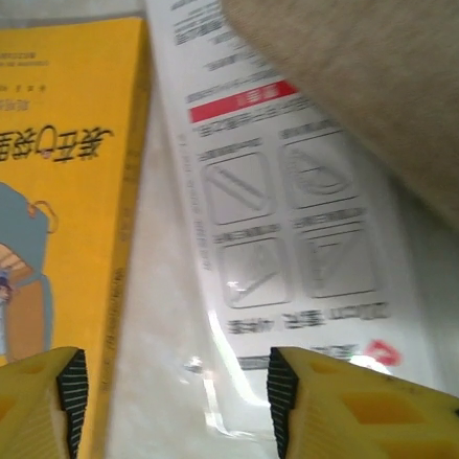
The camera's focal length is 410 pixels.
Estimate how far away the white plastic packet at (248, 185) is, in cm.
15.3
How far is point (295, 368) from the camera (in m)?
0.077
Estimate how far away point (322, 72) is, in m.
0.118
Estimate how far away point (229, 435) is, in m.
0.165
